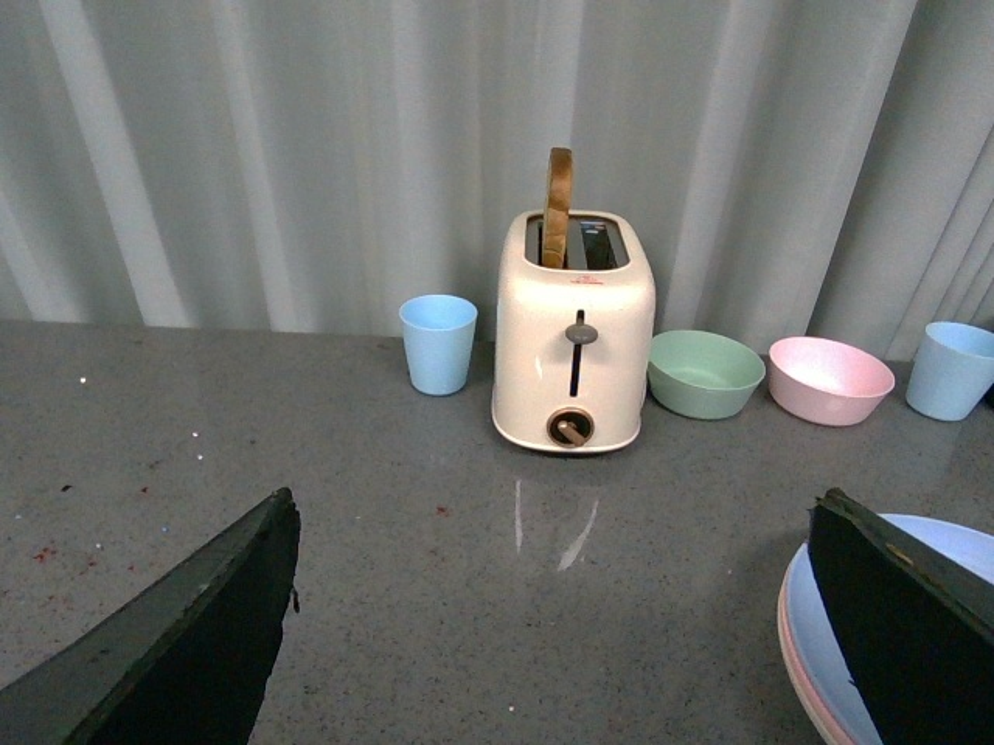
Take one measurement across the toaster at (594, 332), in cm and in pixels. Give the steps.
Physical size ≈ 12.7 cm
Edge pixels: (496, 327), (651, 336)
Size in the image = √((651 − 496)² + (336 − 327)²) = 155 px
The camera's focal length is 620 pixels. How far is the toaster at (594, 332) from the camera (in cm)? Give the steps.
Depth = focal length × physical size ÷ size in the image = 620 × 12.7 ÷ 155 = 50.8 cm
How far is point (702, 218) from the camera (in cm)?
64.9
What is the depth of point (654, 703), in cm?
36.4
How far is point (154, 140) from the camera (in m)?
0.639
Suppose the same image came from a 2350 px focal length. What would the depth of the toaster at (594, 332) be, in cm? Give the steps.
Depth = focal length × physical size ÷ size in the image = 2350 × 12.7 ÷ 155 = 192.5 cm
